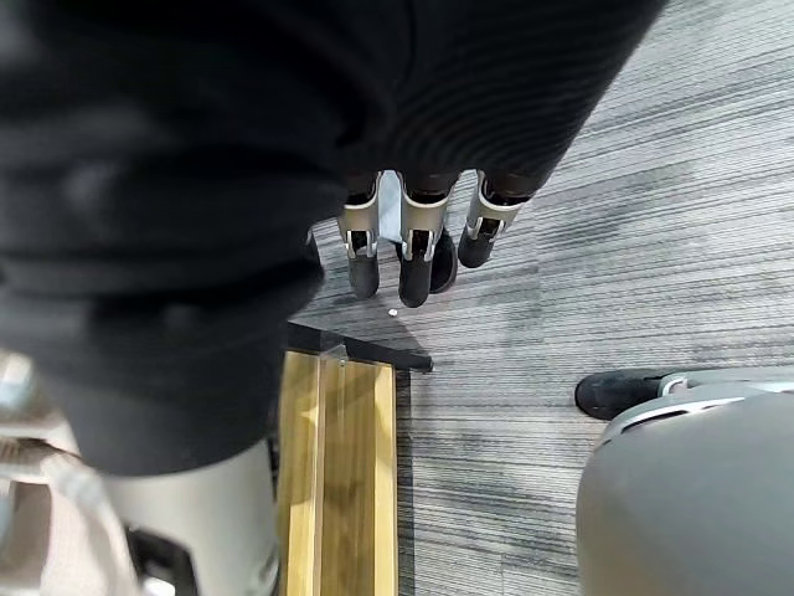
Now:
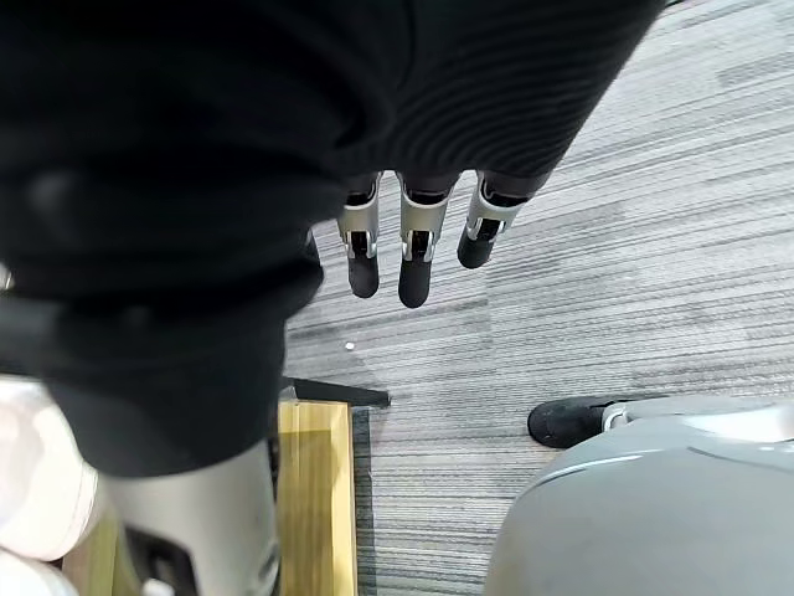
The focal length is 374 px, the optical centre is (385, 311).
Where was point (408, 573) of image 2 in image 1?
[445, 529]
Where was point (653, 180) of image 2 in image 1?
[729, 138]
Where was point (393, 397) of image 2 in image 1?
[435, 364]
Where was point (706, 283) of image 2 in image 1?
[782, 251]
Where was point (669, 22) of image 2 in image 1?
out of view
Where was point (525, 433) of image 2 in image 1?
[571, 404]
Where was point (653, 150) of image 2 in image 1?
[729, 105]
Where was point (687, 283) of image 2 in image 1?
[761, 251]
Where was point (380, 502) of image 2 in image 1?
[420, 462]
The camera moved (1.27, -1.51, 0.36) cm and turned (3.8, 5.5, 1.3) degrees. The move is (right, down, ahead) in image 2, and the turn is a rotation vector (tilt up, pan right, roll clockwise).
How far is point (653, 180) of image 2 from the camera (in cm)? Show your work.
Same point in image 1: (729, 138)
Lens distortion: small
Without the rotation = (729, 138) rotated by (-3.8, -5.5, -1.3) degrees = (657, 172)
Disparity in y = 172 - 180 = -8 px, too small to triangulate
Depth ≈ 52.0 cm
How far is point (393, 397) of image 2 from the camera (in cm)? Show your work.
Same point in image 1: (435, 364)
Lens distortion: small
Without the rotation = (435, 364) rotated by (-3.8, -5.5, -1.3) degrees = (401, 388)
Disparity in y = 388 - 397 = -9 px, too small to triangulate
Depth ≈ 61.6 cm
